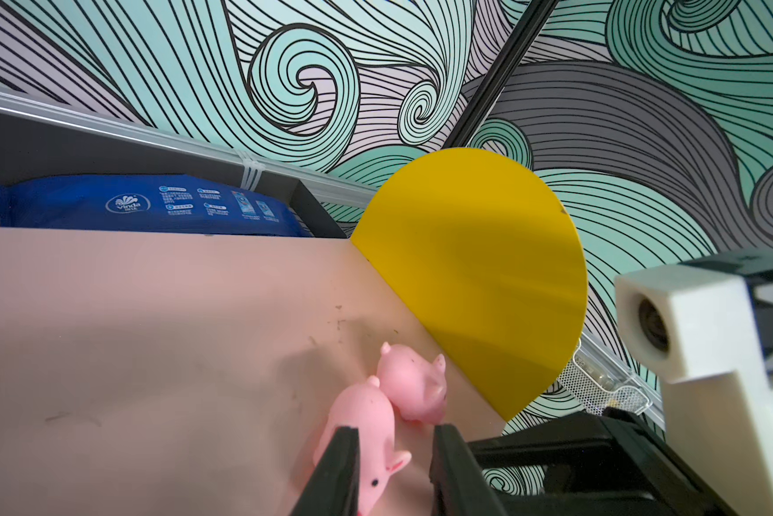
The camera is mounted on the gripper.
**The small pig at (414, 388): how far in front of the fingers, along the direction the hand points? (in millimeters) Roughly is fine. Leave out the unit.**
60

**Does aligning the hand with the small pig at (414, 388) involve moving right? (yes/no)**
Yes

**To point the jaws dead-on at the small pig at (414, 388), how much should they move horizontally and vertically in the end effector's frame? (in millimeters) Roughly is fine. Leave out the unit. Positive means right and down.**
[11, 43]

